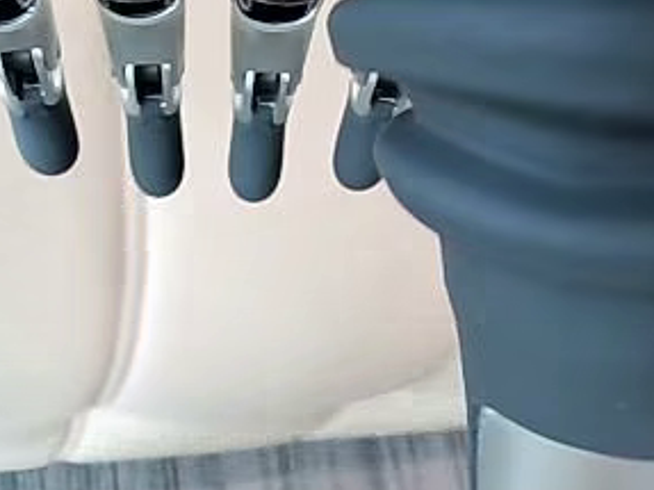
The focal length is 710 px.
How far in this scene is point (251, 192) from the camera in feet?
0.615

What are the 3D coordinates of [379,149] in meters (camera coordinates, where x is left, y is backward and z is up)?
(-0.005, -0.071, 0.009)

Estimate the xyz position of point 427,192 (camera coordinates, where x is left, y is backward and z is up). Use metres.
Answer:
(-0.008, -0.065, 0.004)

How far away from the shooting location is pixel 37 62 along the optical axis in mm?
138

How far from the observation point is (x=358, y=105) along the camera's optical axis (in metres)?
0.155

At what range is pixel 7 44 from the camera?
0.428 feet

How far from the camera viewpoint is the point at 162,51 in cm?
14.7

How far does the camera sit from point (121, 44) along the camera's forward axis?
14.6 cm

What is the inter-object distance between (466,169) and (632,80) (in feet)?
0.046

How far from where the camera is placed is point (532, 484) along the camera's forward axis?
0.069 metres

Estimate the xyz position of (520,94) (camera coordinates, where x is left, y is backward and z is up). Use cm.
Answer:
(-1.3, -5.6, 1.0)

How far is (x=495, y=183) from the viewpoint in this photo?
0.060 meters

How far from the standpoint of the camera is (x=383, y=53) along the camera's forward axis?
64mm
